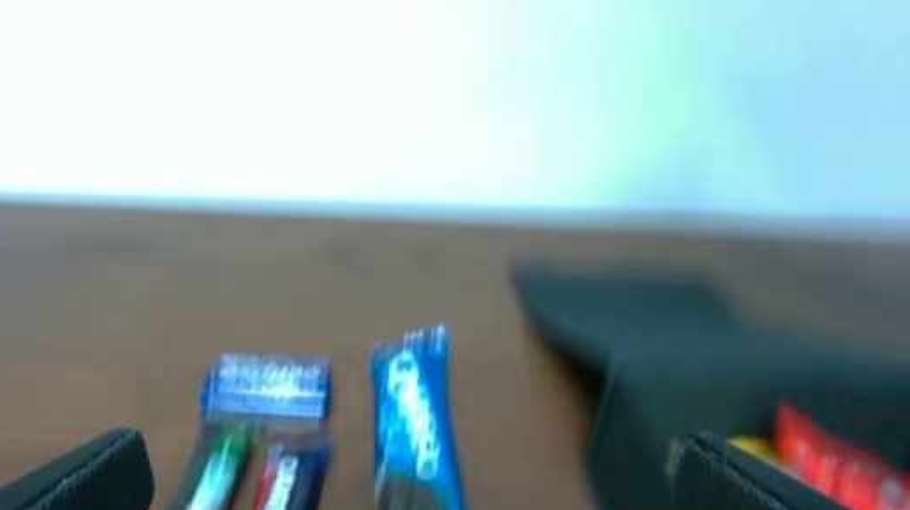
Measured in the wrist cam image, the Oreo packet at pixel [421, 503]'s vertical distance from the end effector's aim line is 14.6 cm down.
The lateral offset of the Oreo packet at pixel [421, 503] from the gripper fingertips is 0.7 cm to the right.
Lining up the fingers on the red snack packet at pixel [902, 502] means moving them 22.3 cm to the right and 13.8 cm down.
For the fingertips to be even with the red snack packet at pixel [902, 502], the arm must advance 11.1 cm.
